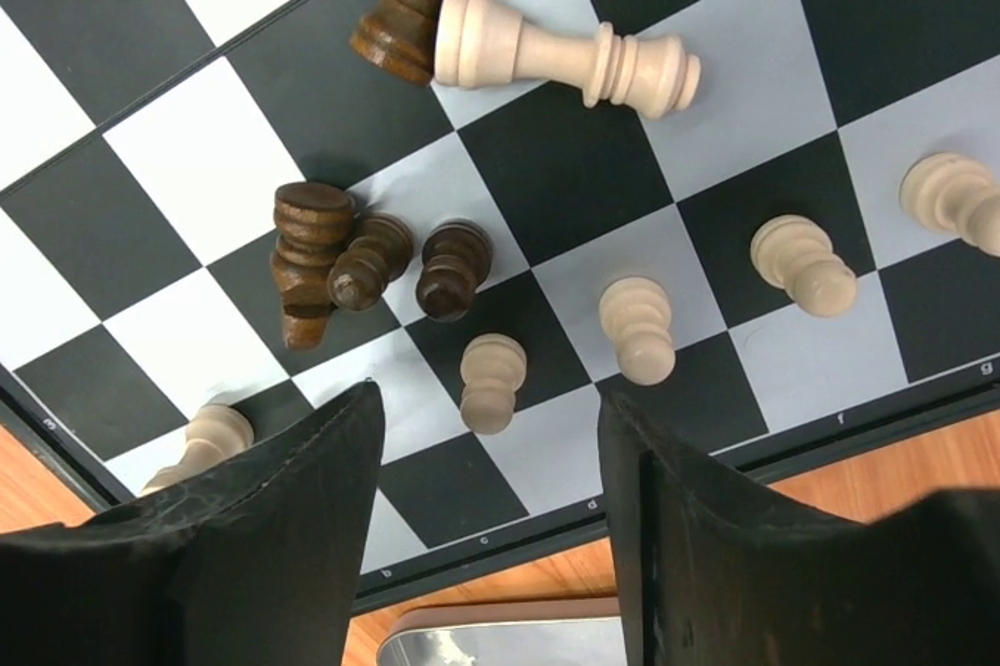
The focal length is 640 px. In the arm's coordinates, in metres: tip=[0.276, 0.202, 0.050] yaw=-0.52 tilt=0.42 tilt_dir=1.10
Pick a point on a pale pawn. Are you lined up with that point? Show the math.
Pale pawn: at (491, 382)
Spot straight below the gripper: (487, 399)
Gap right in the image ≈ 0.001 m
Gap up in the image ≈ 0.008 m
Image right, in the arm's axes = (cos(yaw), sin(yaw)) = (cos(-0.52), sin(-0.52)) = (0.868, -0.497)
Image up, in the arm's axes = (-sin(yaw), cos(yaw)) = (0.497, 0.868)
Move = gap right * image right + gap up * image up = 0.001 * (0.868, -0.497) + 0.008 * (0.497, 0.868) = (0.005, 0.006) m
Target = tip + move = (0.276, 0.202) + (0.005, 0.006) = (0.281, 0.208) m
Length of the move = sqrt(0.005^2 + 0.006^2) = 0.008 m
Lined up (within 0.02 m)? 0.008 < 0.02, so yes
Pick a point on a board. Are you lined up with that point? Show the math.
Board: at (603, 167)
Spot straight below the gripper: (487, 399)
Gap right in the image ≈ 0.026 m
Gap up in the image ≈ 0.052 m
Image right, in the arm's axes = (cos(yaw), sin(yaw)) = (cos(-0.52), sin(-0.52)) = (0.868, -0.497)
Image up, in the arm's axes = (-sin(yaw), cos(yaw)) = (0.497, 0.868)
Move = gap right * image right + gap up * image up = 0.026 * (0.868, -0.497) + 0.052 * (0.497, 0.868) = (0.048, 0.032) m
Target = tip + move = (0.276, 0.202) + (0.048, 0.032) = (0.324, 0.234) m
Length of the move = sqrt(0.048^2 + 0.032^2) = 0.058 m
Lined up (within 0.02 m)? 0.058 >= 0.02, so no
